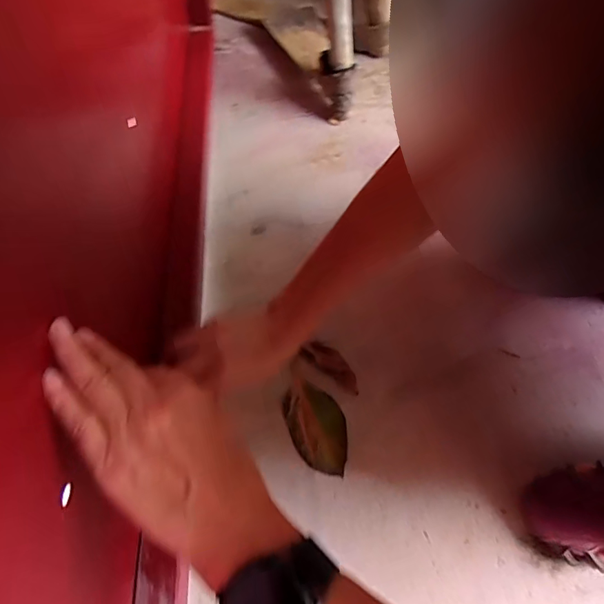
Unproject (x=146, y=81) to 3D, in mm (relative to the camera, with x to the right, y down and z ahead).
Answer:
(-317, -450, 913)

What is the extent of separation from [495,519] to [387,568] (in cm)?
13.0

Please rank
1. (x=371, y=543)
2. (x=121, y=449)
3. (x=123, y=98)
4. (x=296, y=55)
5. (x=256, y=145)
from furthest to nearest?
(x=123, y=98), (x=296, y=55), (x=256, y=145), (x=371, y=543), (x=121, y=449)

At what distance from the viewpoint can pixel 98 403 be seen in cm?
25.2

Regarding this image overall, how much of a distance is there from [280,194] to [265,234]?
8.3 cm

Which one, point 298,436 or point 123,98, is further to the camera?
point 123,98

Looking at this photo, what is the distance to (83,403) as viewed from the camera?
0.830 feet

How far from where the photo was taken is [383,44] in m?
0.844

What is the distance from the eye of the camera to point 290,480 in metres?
0.489

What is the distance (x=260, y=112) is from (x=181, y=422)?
2.280 ft

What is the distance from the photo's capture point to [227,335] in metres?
0.453

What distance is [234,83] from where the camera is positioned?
0.832 m

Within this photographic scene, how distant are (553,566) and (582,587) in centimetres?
3.1

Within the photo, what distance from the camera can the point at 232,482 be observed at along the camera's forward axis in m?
0.248

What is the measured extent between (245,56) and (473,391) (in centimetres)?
74.5

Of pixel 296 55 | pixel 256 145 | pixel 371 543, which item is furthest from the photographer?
pixel 296 55

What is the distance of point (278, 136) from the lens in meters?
0.782

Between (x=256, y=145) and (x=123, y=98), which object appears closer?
(x=256, y=145)

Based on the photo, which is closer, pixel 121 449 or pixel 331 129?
pixel 121 449

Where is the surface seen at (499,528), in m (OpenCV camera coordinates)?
(0.213, 0.244, 0.482)

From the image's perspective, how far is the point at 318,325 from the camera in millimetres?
471

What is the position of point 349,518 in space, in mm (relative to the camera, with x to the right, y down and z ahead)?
(50, 232, 478)

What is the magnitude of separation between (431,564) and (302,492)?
0.495ft
